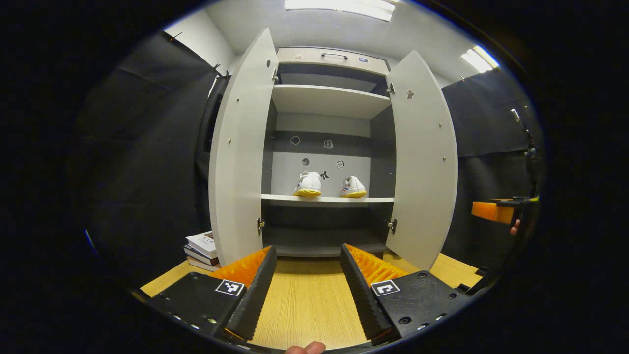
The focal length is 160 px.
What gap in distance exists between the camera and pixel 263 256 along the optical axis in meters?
0.12

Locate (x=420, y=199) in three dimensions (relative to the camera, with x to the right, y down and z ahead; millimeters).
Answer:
(275, 61, 333)

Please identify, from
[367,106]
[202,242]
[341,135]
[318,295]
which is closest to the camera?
[318,295]

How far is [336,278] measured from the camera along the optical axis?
0.41 meters

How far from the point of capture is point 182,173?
65.9 cm

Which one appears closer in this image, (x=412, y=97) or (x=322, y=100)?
(x=412, y=97)

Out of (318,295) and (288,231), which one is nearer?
(318,295)

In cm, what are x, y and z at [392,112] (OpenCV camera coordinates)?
(29.8, -28.1, 48.9)

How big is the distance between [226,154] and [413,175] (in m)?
0.45

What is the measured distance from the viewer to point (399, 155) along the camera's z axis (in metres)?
0.45

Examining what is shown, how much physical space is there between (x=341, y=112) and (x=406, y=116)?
0.35 metres

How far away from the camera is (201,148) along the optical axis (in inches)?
30.68

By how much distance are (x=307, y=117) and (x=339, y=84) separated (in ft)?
0.85

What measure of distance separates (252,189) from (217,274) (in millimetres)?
325

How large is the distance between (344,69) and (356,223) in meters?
0.80

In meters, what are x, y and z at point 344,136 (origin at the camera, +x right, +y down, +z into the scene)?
(0.150, -0.228, 0.725)

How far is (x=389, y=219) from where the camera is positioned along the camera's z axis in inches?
18.68

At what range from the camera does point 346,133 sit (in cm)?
72.5

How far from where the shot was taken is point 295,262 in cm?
50.5

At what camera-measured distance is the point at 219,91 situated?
2.731ft

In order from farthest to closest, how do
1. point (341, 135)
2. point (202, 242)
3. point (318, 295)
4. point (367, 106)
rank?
1. point (341, 135)
2. point (367, 106)
3. point (202, 242)
4. point (318, 295)

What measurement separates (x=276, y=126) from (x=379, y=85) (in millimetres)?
539
